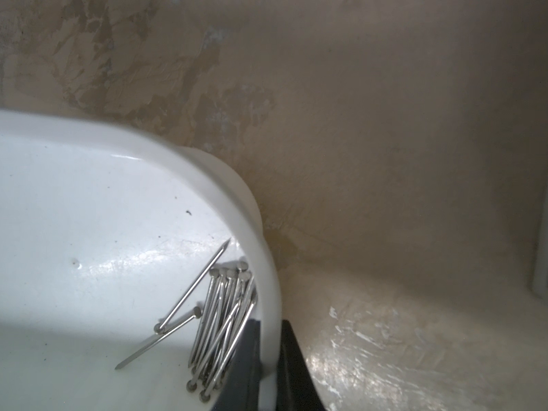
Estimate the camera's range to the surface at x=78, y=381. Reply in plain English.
The z-distance from the camera to the surface at x=78, y=381 is 14.2 cm.
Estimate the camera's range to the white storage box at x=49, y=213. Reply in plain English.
The z-distance from the camera to the white storage box at x=49, y=213 is 13.1 cm.
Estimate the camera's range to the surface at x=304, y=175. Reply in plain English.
The z-distance from the camera to the surface at x=304, y=175 is 13.2 cm.
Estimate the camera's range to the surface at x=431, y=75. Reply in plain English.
The z-distance from the camera to the surface at x=431, y=75 is 10.6 cm.
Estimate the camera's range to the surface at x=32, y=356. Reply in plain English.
The z-distance from the camera to the surface at x=32, y=356 is 14.8 cm.
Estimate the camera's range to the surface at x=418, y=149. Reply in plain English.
The z-distance from the camera to the surface at x=418, y=149 is 11.0 cm.
